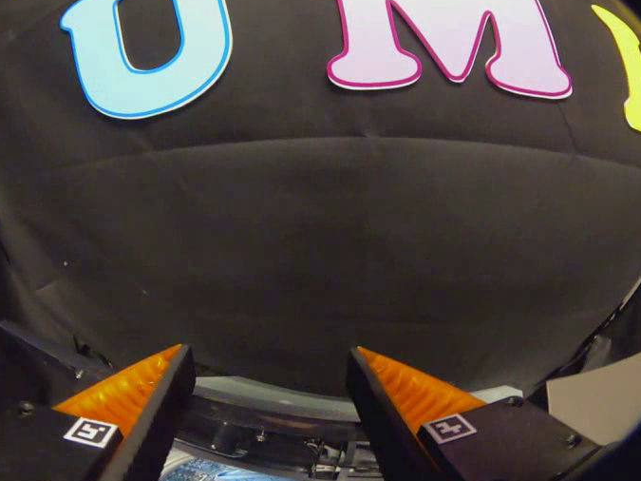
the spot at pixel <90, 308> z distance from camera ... 63 centimeters.
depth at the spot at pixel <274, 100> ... 32 centimeters.
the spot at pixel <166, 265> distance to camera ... 49 centimeters.
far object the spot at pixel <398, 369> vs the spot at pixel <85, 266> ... The spot at pixel <85, 266>.
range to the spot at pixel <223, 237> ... 43 centimeters.
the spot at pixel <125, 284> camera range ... 54 centimeters.
